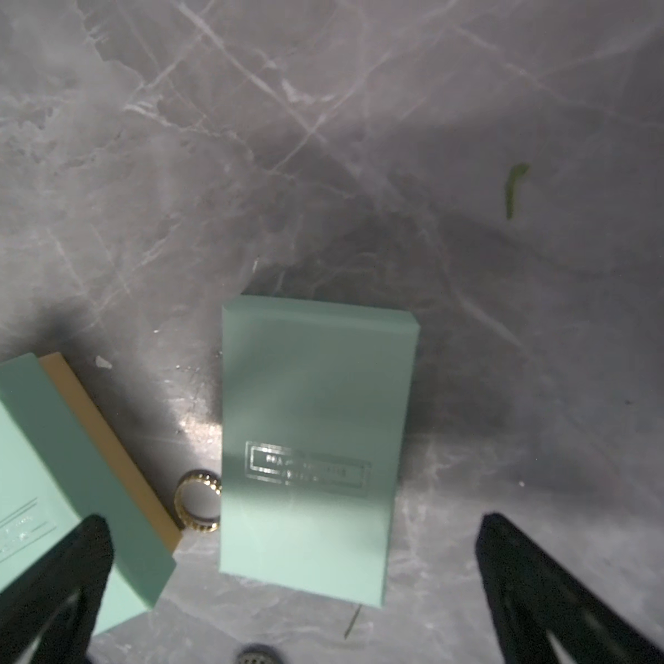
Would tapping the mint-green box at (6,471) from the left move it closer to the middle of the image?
yes
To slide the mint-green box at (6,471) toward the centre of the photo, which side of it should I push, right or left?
left
